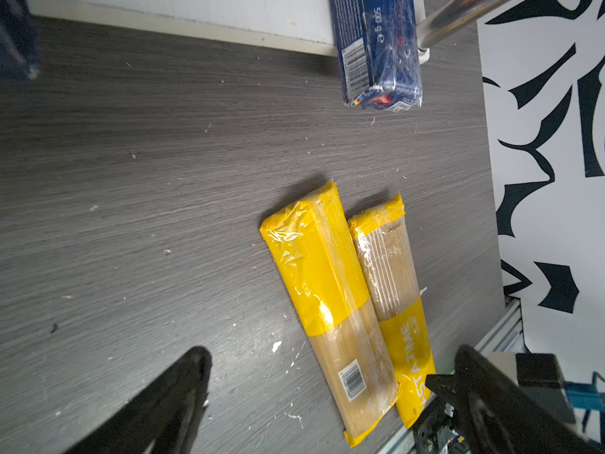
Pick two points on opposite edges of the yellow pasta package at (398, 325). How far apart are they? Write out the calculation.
Actual span ≈ 27.4 cm
Edge pixels: (375, 207), (417, 418)
Apparent span = √((417 − 375)² + (418 − 207)²) = 215 px
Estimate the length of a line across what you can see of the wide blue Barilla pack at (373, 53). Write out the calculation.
Actual span ≈ 6.9 cm
Edge pixels: (338, 57), (417, 50)
Apparent span = √((417 − 338)² + (57 − 50)²) = 79 px
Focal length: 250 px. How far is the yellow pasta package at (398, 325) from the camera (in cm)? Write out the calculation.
Distance from the camera = focal length × actual span ÷ apparent span = 250 × 27.4 ÷ 215 = 31.9 cm
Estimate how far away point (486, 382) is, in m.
0.07
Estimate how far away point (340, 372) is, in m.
0.27
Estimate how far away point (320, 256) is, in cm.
24.9
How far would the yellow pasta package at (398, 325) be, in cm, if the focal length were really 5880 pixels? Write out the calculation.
Distance from the camera = focal length × actual span ÷ apparent span = 5880 × 27.4 ÷ 215 = 749.4 cm
